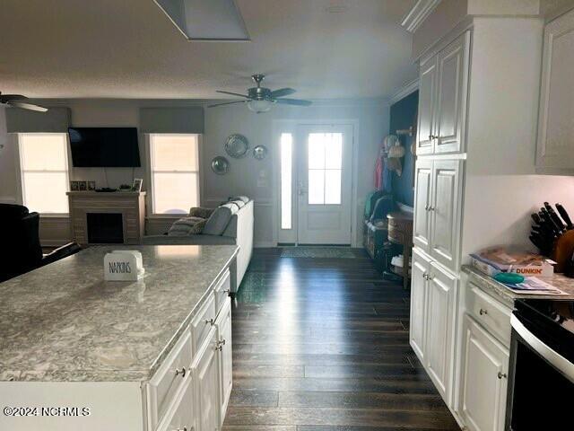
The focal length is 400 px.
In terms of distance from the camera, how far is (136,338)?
1.15 meters

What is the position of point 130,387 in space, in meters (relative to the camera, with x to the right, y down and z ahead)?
(-0.38, 0.42, 0.98)

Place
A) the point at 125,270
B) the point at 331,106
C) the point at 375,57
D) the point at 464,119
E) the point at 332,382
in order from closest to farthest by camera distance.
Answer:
the point at 125,270
the point at 464,119
the point at 332,382
the point at 375,57
the point at 331,106

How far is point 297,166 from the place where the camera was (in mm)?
6891

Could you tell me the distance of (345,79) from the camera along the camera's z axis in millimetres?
5062

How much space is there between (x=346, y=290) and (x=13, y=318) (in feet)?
12.2

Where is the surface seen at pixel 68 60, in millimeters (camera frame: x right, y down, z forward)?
(-2242, -1588, 4152)

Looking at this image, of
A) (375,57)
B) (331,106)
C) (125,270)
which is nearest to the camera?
(125,270)

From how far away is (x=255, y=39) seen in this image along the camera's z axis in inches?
133

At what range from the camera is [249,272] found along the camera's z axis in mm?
5473

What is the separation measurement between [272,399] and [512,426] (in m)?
1.38

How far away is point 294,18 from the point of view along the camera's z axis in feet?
9.45

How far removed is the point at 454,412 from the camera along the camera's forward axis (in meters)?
2.29

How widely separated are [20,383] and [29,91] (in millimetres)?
6358

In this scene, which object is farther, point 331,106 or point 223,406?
point 331,106

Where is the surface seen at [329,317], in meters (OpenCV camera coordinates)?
(0.40, 0.96, 3.82)

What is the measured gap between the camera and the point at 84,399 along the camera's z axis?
0.98 m

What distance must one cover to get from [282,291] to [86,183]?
425 cm

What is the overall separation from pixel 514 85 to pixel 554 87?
183 millimetres

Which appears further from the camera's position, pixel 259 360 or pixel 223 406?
pixel 259 360

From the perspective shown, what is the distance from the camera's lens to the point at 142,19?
115 inches

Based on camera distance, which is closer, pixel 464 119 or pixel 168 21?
pixel 464 119

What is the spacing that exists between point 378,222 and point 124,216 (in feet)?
13.6
